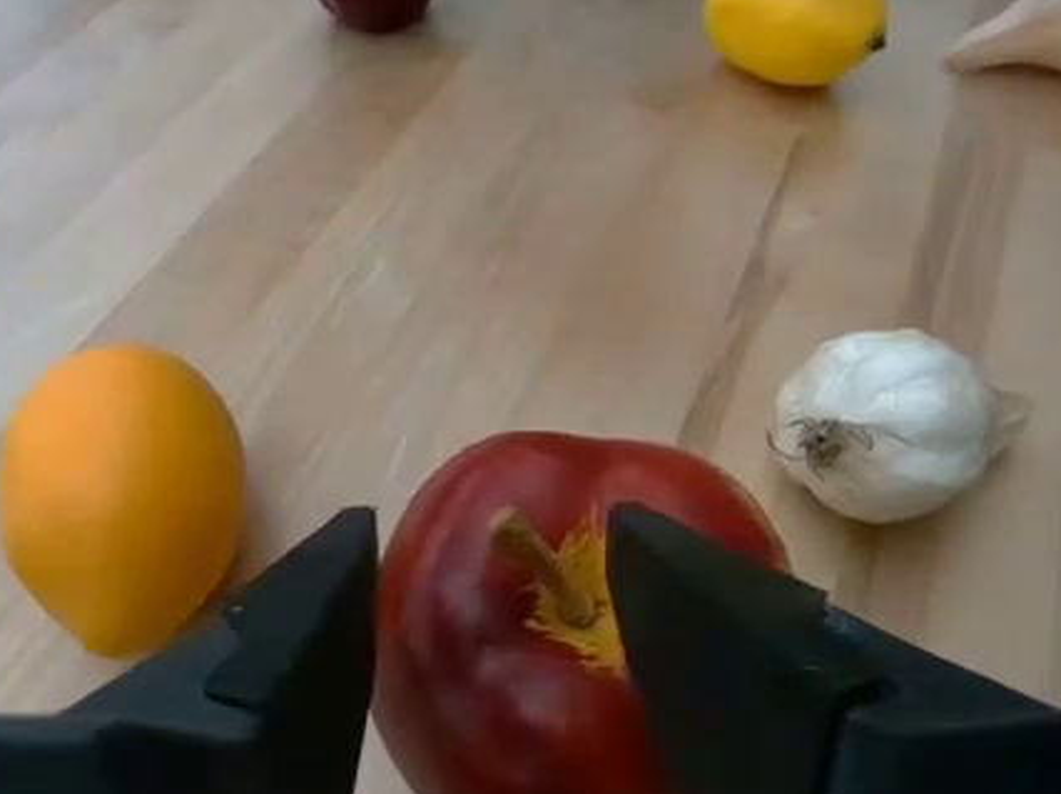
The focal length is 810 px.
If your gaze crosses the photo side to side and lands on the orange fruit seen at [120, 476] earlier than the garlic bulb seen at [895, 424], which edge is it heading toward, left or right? right
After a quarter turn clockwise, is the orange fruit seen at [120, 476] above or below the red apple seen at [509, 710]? above
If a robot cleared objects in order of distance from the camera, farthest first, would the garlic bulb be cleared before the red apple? yes
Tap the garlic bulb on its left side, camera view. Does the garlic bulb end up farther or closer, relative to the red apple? farther
